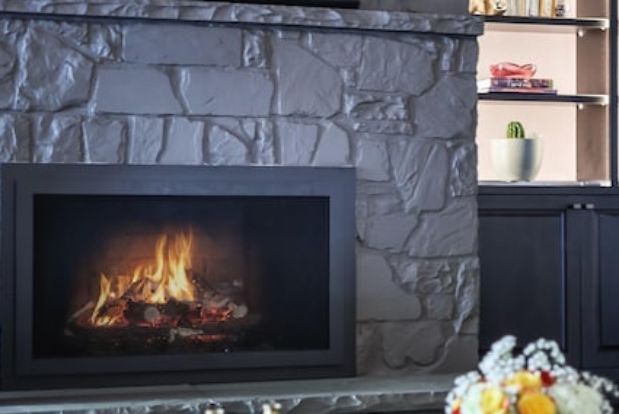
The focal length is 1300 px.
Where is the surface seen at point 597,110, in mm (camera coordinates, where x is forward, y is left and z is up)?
(5187, -1160, 390)

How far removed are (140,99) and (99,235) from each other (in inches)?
16.9

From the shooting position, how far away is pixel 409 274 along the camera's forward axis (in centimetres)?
411

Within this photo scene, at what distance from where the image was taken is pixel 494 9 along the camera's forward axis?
5032mm

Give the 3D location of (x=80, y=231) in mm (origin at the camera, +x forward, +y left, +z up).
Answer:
(3934, 686, -72)

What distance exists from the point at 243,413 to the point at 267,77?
103 cm

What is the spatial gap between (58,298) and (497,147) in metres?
1.85

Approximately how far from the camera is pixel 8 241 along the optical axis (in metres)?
3.80

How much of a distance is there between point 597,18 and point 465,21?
123 cm

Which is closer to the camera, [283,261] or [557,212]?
[283,261]

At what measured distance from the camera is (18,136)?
3814 mm

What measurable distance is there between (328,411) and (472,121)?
1.09 metres

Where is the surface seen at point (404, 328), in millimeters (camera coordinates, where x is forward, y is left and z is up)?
(4103, -300, -385)

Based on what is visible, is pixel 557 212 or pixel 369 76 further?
pixel 557 212

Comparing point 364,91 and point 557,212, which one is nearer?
point 364,91

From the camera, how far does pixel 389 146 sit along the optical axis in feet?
13.4

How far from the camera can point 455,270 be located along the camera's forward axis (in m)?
4.15

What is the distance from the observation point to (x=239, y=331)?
406cm

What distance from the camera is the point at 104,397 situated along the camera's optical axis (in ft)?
12.2

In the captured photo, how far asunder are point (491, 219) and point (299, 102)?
111 centimetres

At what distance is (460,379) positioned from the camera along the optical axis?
216 cm
